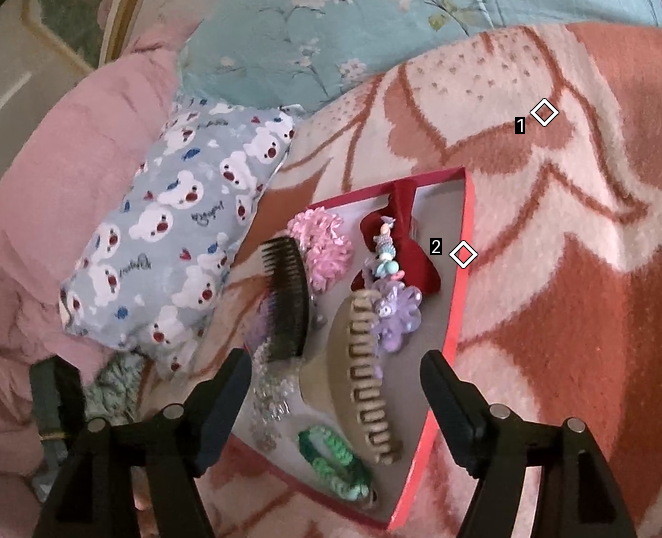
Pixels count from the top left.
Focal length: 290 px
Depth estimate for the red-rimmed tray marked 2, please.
About 7.6 in

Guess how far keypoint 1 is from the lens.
About 8.2 in

